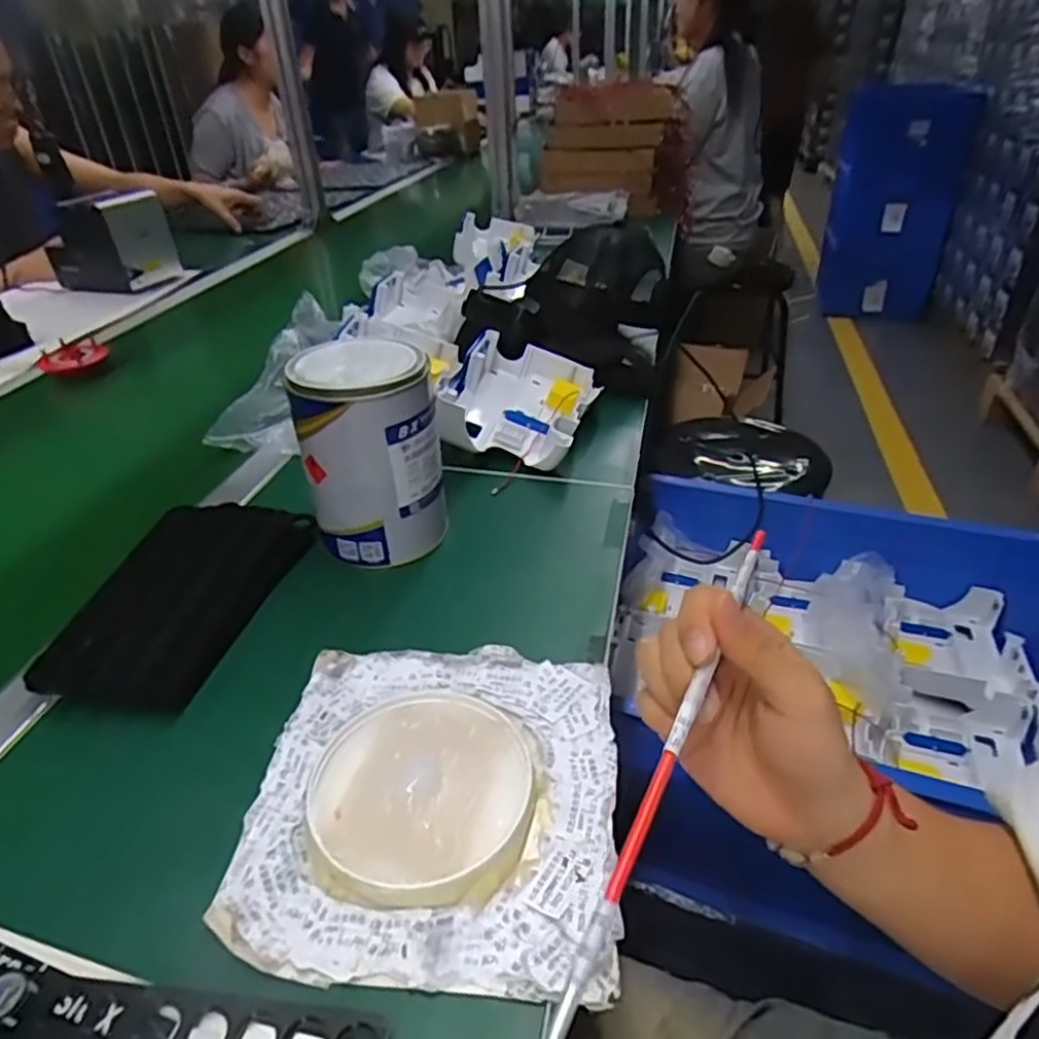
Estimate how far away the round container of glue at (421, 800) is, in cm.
37.9
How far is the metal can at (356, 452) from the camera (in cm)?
56.0
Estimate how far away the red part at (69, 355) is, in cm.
91.1
